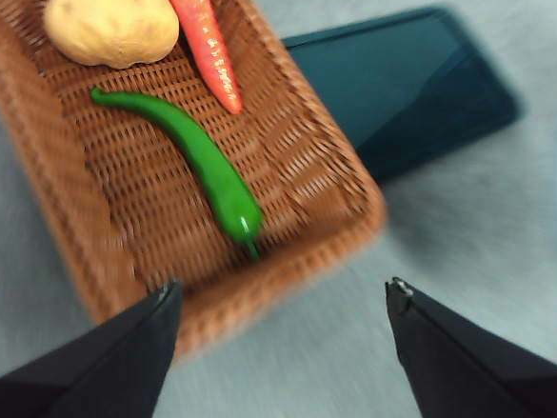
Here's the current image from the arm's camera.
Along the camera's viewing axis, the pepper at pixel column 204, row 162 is 310 mm out.
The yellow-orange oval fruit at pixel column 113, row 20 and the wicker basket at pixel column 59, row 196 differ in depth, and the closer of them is the wicker basket.
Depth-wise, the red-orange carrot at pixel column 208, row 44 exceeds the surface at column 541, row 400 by 278 mm.
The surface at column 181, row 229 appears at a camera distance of 314 mm.
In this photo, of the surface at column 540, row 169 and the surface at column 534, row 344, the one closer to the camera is the surface at column 534, row 344.
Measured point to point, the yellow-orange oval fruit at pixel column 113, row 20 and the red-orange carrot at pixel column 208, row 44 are 70 mm apart.
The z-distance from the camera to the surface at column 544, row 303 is 379 mm.
